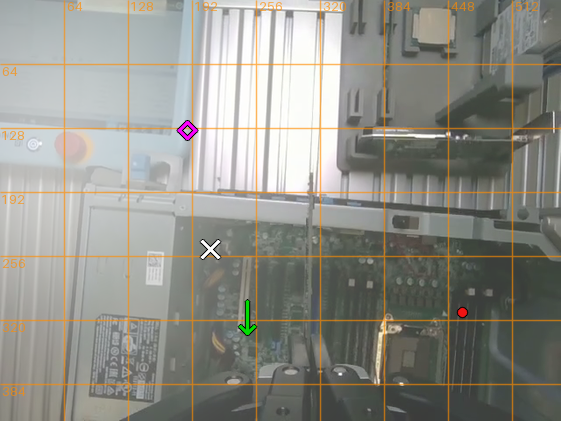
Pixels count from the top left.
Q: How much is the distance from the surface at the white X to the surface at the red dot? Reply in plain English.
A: Best guess: 301 mm.
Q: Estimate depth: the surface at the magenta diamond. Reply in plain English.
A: Close to 398 mm.
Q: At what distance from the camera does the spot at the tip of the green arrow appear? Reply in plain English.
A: Roughly 407 mm from the viewpoint.
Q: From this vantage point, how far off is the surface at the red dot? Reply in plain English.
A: 400 mm from the camera.
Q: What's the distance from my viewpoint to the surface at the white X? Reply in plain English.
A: Approximately 387 mm.
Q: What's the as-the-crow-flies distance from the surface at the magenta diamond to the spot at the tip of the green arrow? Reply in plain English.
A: My estimate is 246 mm.
